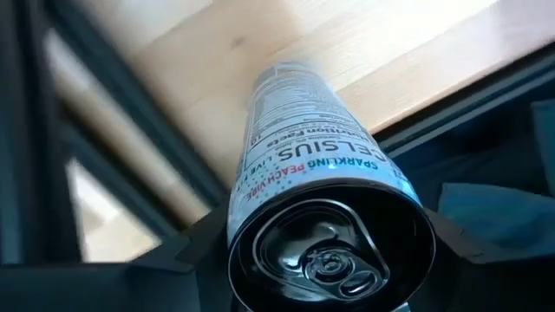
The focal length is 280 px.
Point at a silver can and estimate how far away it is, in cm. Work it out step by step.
Location: (332, 241)
Opposite edges: (234, 187), (412, 187)
Span in the image = 412 − 234 = 178 px
Actual span ≈ 4.8 cm
Distance from the camera = focal length × actual span ÷ span in the image = 280 × 4.8 ÷ 178 = 7.6 cm
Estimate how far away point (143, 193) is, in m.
0.239
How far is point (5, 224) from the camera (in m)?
0.098
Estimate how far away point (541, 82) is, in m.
0.221
